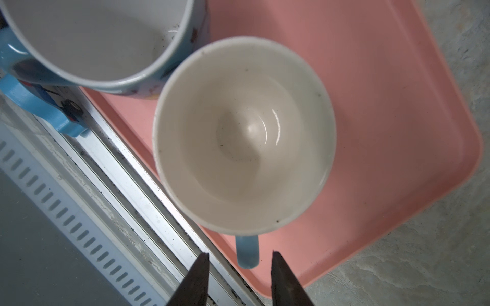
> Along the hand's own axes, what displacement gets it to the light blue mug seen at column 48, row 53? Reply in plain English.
For the tool tip to get to the light blue mug seen at column 48, row 53, move it 8.4 cm to the left, 9.4 cm up and 2.4 cm forward.
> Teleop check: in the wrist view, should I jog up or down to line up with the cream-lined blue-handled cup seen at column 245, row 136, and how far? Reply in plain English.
Relative to where the jaws point in the wrist view, the cream-lined blue-handled cup seen at column 245, row 136 is 3.3 cm up.
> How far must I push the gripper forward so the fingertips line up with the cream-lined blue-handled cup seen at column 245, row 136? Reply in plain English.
Along the gripper's pointing direction, the cream-lined blue-handled cup seen at column 245, row 136 lies ahead of the fingertips by 10.1 cm.
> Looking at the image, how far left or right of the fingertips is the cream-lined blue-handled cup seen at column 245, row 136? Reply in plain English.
The horizontal offset in the image from the tool tip to the cream-lined blue-handled cup seen at column 245, row 136 is 0.7 cm to the right.
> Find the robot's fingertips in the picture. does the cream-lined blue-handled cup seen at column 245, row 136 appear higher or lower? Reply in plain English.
In the picture, the cream-lined blue-handled cup seen at column 245, row 136 appears higher than the robot's fingertips.
